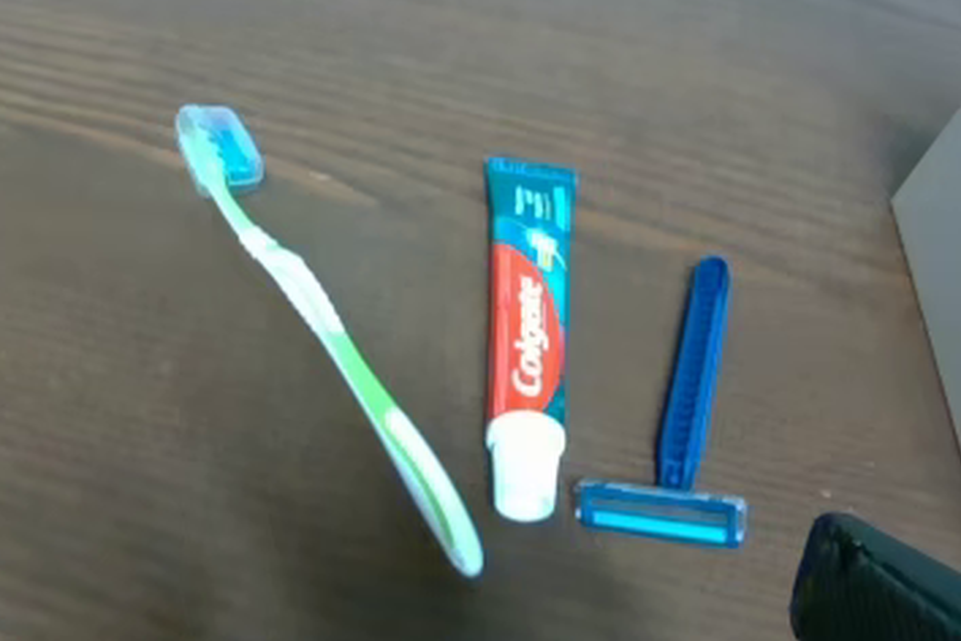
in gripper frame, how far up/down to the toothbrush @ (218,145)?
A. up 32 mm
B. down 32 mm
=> B
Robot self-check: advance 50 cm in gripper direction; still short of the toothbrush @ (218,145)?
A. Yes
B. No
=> B
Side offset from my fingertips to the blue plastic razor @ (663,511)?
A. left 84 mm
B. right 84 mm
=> B
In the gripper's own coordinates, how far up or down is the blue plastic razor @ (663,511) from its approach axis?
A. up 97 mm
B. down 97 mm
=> B
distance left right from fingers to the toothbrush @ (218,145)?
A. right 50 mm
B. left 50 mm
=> B
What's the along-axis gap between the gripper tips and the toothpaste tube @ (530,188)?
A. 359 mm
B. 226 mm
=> B
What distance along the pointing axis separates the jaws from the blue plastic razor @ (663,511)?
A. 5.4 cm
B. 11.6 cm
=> B
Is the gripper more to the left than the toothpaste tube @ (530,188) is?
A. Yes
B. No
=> A
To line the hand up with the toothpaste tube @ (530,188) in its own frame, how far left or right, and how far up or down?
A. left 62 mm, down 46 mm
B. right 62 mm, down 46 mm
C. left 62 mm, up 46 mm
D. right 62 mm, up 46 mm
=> B
